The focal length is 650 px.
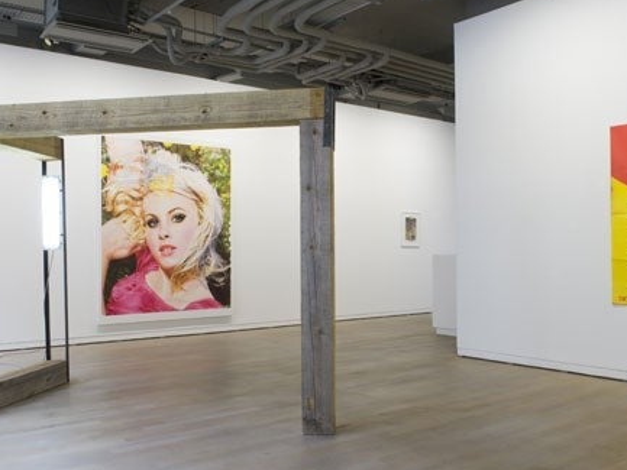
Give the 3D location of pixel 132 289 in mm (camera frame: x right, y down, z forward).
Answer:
(-2702, 823, 9720)

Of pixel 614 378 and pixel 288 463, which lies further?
pixel 614 378

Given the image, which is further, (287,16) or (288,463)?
(287,16)

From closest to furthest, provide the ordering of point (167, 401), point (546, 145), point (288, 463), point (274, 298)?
point (288, 463)
point (167, 401)
point (546, 145)
point (274, 298)

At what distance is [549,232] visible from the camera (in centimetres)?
721

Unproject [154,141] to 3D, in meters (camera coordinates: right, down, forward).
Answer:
(-2.44, -1.44, 10.01)

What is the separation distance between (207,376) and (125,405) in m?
1.40

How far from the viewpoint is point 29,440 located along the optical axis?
4507 mm

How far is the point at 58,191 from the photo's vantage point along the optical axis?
21.5 feet

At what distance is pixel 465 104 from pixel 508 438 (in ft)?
15.6

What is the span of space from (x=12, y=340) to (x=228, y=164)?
14.0 feet

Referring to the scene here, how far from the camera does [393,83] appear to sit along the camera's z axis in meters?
11.4

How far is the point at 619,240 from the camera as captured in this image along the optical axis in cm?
662

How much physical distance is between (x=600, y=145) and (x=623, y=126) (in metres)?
0.29

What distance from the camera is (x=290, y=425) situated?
192 inches

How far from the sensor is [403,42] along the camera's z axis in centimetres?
1079

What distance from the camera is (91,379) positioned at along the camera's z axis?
22.0ft

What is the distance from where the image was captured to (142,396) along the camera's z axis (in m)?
5.88

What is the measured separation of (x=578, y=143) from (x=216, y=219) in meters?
5.73

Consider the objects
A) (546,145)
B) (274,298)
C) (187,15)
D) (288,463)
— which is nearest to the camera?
(288,463)

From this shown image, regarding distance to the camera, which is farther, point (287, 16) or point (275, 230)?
point (275, 230)

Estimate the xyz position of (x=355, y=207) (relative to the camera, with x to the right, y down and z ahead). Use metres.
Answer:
(0.80, -0.52, 12.48)

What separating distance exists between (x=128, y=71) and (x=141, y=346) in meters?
4.07
